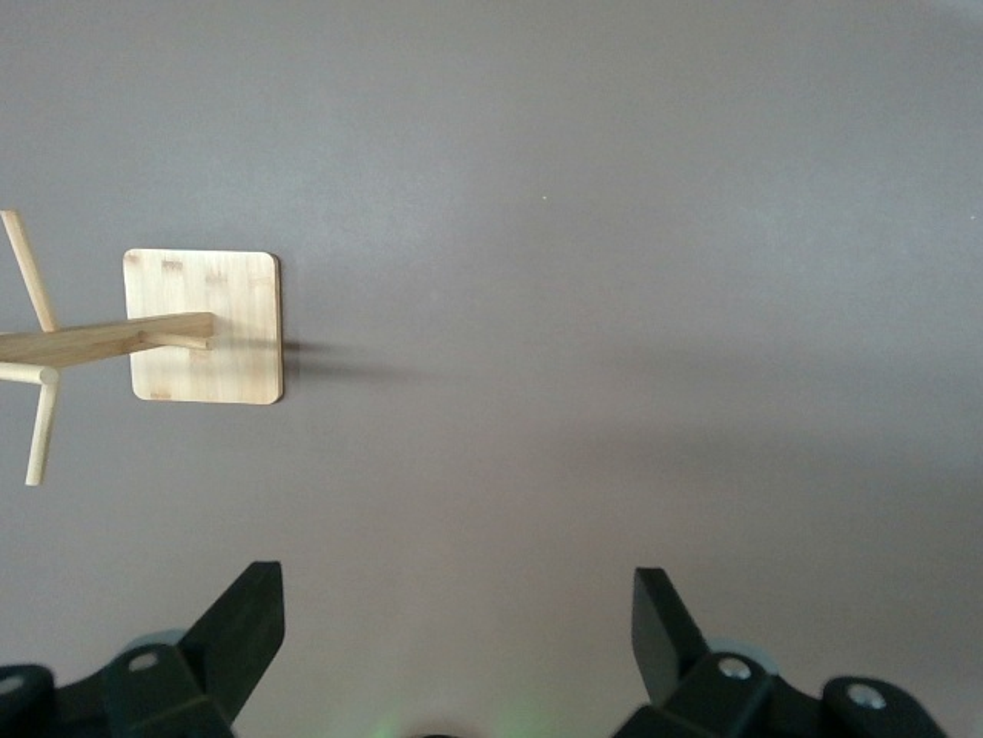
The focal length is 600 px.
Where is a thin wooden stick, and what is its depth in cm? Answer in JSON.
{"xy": [11, 219], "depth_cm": 39.2}
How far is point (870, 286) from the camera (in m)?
0.607
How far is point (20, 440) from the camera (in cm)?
65.5
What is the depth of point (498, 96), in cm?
58.3
